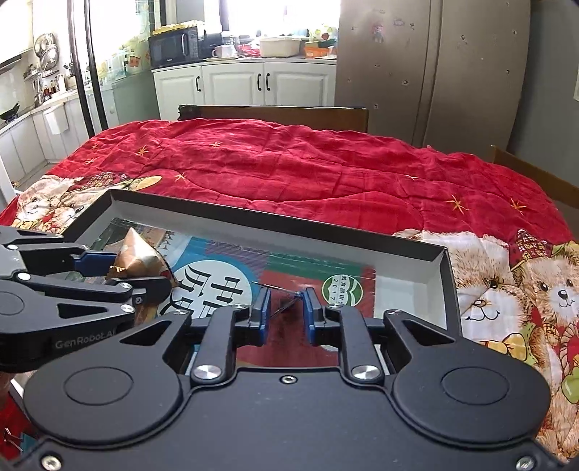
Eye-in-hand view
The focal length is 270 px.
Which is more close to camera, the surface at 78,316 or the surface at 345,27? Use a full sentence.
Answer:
Weighing the surface at 78,316 against the surface at 345,27 for camera distance, the nearer is the surface at 78,316.
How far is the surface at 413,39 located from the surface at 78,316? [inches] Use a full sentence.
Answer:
The surface at 78,316 lies at a distance from the surface at 413,39 of about 49.8 inches.
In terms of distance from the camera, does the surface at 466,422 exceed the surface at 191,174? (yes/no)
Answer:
no
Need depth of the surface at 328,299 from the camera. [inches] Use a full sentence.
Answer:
The z-distance from the camera to the surface at 328,299 is 7.1 inches.
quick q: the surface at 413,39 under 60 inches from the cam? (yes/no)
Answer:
yes
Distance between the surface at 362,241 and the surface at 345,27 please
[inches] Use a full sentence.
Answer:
Between the surface at 362,241 and the surface at 345,27, the distance is 43.7 inches.
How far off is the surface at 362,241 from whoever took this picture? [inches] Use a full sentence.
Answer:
The image puts the surface at 362,241 at a depth of 7.6 inches.
